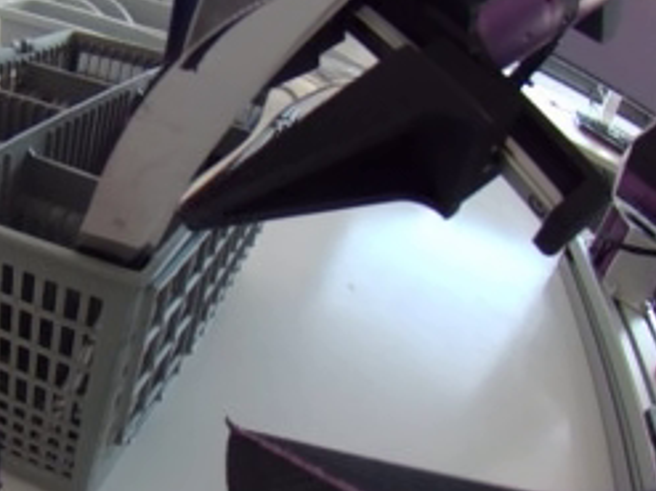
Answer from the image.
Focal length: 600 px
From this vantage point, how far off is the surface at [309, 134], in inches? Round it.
6in.

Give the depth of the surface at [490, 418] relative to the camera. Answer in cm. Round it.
36cm.

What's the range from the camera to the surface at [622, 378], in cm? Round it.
41cm.

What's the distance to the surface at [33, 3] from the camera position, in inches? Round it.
25in.

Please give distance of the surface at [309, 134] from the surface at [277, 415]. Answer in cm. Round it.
18cm.

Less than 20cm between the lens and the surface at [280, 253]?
No.

